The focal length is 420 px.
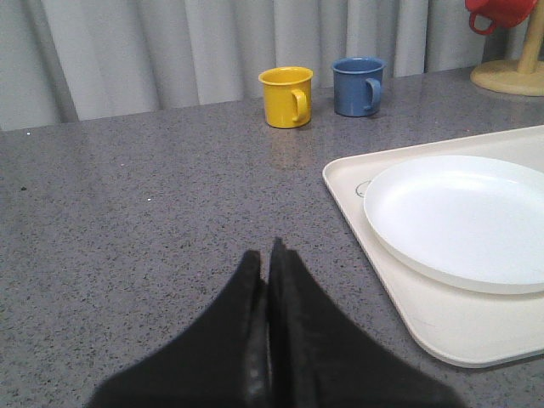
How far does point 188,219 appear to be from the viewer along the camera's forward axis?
0.421 m

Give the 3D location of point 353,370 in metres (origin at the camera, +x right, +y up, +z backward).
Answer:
(0.012, -0.028, -0.064)

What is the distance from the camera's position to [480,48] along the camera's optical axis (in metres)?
0.753

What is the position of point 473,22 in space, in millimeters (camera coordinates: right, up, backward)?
(303, 245, -633)

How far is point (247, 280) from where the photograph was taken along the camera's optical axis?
0.329 ft

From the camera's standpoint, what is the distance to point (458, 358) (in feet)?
0.837

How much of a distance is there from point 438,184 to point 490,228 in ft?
0.253

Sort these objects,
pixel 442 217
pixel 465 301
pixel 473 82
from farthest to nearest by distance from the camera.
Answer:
pixel 473 82
pixel 442 217
pixel 465 301

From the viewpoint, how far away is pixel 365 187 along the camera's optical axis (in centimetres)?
44.3

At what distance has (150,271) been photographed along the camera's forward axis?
14.09 inches

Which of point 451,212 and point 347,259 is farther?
point 451,212

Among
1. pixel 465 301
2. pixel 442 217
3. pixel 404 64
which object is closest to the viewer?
pixel 465 301

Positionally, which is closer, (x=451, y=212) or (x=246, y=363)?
(x=246, y=363)

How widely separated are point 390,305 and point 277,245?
8.02 inches

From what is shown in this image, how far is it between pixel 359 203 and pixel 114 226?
0.247 metres

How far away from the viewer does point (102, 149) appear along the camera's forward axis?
590mm

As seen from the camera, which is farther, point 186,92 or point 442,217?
point 186,92

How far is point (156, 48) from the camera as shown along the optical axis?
676 mm

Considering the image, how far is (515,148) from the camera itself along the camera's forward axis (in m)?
0.488

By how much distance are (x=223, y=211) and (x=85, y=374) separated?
0.193 meters

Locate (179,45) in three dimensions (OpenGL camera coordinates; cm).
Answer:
(-15.0, 22.6, -67.7)

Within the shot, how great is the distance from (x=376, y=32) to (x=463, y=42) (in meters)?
0.165

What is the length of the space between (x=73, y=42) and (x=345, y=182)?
1.544 ft
